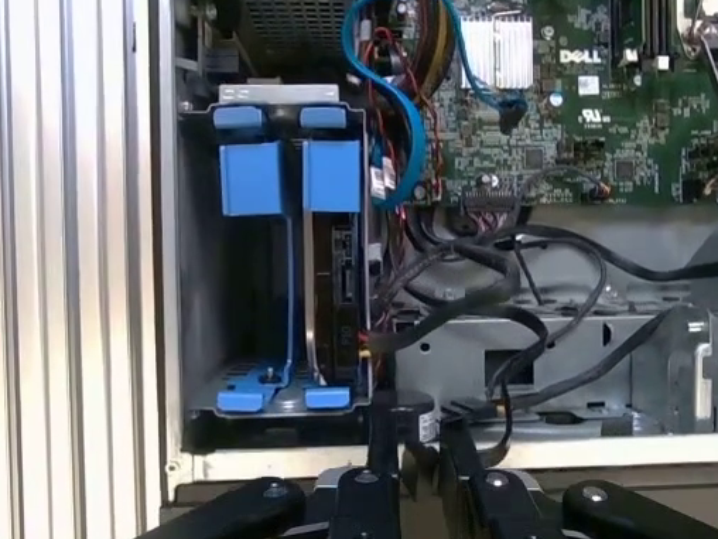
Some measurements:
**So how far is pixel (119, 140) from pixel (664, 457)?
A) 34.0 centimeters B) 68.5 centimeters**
A) 34.0 centimeters

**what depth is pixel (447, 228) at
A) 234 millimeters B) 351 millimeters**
B) 351 millimeters

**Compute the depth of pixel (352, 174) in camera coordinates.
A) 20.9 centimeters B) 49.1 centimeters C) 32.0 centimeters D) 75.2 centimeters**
A) 20.9 centimeters

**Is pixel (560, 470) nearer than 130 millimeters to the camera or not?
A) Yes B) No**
B) No

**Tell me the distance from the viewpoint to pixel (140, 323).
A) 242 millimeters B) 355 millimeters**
B) 355 millimeters

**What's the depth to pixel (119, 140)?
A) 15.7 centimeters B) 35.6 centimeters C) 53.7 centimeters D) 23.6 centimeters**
B) 35.6 centimeters

